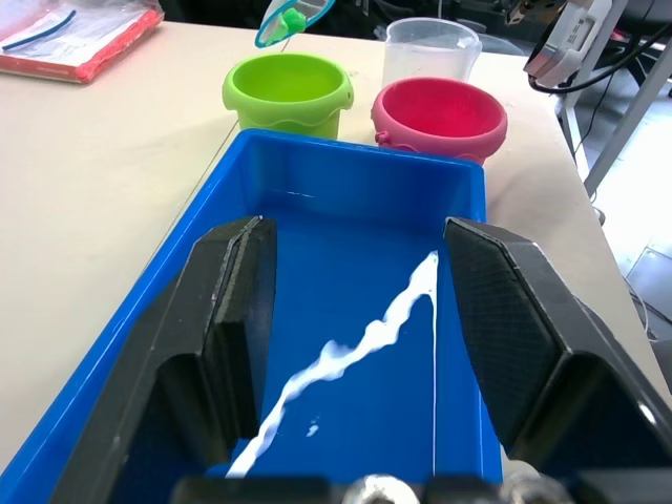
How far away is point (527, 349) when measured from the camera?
0.063 metres

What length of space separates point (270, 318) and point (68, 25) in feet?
2.479

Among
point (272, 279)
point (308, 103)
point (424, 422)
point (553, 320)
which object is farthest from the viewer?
point (308, 103)

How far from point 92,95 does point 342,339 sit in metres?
0.495

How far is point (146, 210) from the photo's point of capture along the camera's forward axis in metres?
0.368

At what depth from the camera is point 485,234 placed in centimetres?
7.7

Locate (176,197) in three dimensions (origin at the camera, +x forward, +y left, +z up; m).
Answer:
(0.379, 0.145, 0.050)

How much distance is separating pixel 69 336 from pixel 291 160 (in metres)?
0.201

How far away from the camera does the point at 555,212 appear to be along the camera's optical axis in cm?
39.4

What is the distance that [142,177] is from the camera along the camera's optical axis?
0.402 metres

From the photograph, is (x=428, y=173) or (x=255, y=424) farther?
(x=428, y=173)

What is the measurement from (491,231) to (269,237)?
44mm

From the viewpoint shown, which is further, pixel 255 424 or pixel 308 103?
pixel 308 103

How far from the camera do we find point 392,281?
0.306 meters

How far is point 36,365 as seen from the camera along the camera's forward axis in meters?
0.257

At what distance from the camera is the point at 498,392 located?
7.1 cm

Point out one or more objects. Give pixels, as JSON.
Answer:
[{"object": "clear cup", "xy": [431, 47]}]

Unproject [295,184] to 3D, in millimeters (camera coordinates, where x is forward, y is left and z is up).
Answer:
(342, 32, 56)
